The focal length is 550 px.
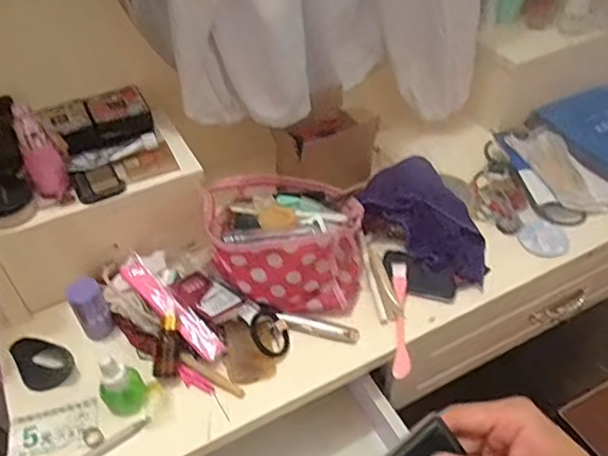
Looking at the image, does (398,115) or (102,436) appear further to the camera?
(398,115)

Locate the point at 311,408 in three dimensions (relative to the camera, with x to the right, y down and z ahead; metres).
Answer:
(0.009, 0.234, 0.709)

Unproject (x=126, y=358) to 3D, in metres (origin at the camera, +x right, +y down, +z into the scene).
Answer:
(-0.204, 0.150, 0.622)

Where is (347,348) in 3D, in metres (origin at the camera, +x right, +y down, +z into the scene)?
(0.050, 0.140, 0.636)

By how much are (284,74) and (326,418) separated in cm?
43.7

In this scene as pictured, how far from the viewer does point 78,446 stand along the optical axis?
0.545 m

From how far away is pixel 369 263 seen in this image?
2.278 feet

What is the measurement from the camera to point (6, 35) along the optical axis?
61.4cm

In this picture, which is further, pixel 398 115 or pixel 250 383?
pixel 398 115

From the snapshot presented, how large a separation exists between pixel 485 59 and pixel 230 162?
0.436m

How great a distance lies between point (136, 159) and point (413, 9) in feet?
1.395

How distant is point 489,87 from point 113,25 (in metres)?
0.560

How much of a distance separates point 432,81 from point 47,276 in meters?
0.609

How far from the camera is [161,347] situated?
59.6 cm

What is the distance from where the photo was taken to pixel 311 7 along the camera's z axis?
2.328 ft

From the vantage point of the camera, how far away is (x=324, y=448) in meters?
0.697

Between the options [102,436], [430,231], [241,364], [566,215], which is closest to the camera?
[102,436]

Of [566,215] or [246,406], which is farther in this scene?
[566,215]

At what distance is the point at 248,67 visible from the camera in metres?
0.664

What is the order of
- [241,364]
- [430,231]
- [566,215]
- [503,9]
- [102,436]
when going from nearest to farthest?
1. [102,436]
2. [241,364]
3. [430,231]
4. [566,215]
5. [503,9]

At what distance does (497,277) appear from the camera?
70.5 cm

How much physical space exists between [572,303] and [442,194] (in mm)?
259

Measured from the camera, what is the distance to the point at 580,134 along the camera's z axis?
860mm
